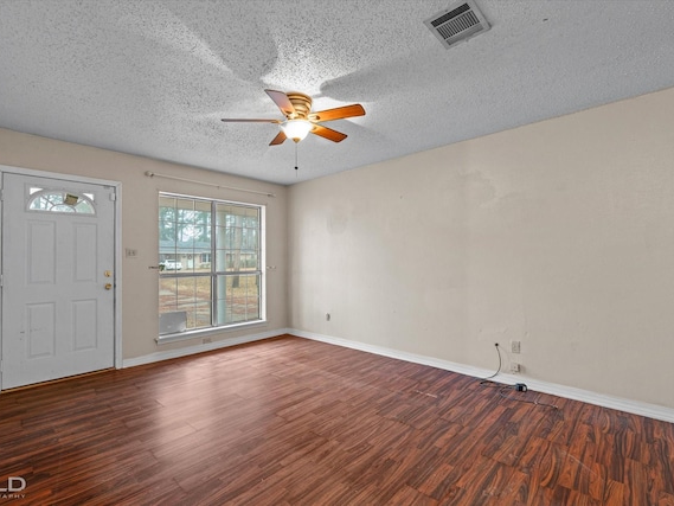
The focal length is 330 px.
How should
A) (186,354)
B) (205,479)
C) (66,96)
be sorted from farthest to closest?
(186,354) > (66,96) > (205,479)

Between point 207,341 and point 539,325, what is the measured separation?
13.5 ft

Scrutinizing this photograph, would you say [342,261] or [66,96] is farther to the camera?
[342,261]

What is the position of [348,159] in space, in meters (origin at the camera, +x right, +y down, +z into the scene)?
(0.15, -1.23, 4.38)

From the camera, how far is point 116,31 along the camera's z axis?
1.85 m

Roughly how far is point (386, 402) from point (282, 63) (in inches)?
113

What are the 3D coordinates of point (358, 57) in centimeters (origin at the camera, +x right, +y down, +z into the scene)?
(13, -127, 216)

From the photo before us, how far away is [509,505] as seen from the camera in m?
1.79

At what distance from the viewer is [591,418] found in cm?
276

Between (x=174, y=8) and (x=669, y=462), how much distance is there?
397 cm

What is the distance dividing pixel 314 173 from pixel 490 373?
3.51m

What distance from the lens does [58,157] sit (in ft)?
11.4

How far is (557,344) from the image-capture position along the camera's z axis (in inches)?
127

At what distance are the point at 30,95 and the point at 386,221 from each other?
3770mm

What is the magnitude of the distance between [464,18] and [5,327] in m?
4.64

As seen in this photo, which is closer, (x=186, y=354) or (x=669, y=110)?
(x=669, y=110)

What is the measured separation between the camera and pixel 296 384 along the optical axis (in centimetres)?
341

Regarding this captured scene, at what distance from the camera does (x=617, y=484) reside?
1980 mm

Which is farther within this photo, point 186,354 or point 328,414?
point 186,354

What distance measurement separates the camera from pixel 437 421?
8.83 feet

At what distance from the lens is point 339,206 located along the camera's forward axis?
5.07m

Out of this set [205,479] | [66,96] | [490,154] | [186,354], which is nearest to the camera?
[205,479]

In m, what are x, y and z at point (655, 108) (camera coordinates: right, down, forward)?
(2.57, -1.17, 2.80)
